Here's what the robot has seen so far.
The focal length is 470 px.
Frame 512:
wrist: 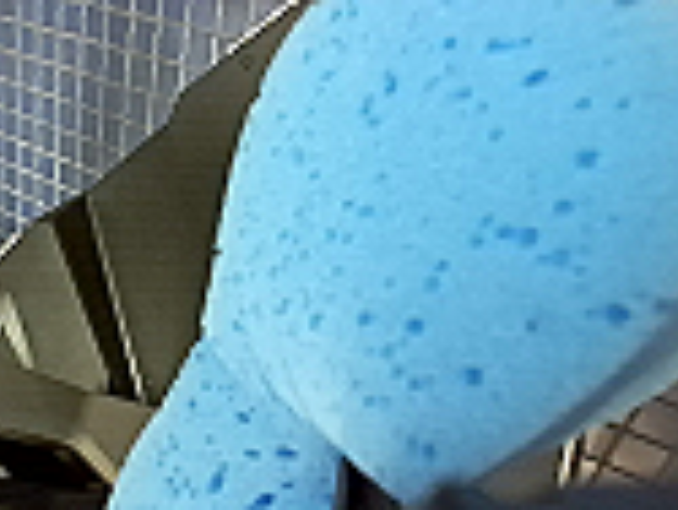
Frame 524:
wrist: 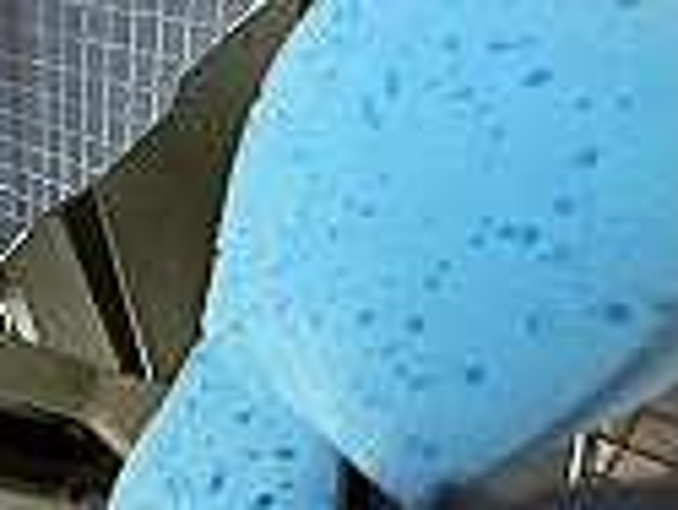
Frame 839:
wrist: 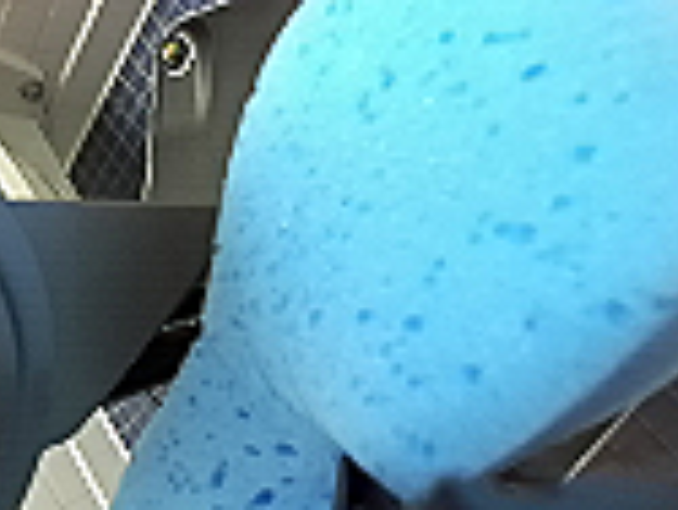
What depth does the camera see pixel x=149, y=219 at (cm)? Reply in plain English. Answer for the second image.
Pixel x=149, y=219 sits about 43.8 centimeters away.

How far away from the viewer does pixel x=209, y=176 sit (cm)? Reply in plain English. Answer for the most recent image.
It's about 55.0 centimeters away.

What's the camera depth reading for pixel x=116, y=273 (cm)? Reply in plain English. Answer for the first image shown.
46.6 centimeters.

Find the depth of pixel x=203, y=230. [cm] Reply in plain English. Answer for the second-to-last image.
Roughly 39.8 centimeters.

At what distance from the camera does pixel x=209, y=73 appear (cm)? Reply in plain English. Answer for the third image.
About 56.1 centimeters.

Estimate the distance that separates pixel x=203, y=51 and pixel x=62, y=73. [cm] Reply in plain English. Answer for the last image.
55.5 centimeters or so.

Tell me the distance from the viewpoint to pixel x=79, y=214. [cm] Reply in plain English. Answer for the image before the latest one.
The camera is 47.3 centimeters from pixel x=79, y=214.

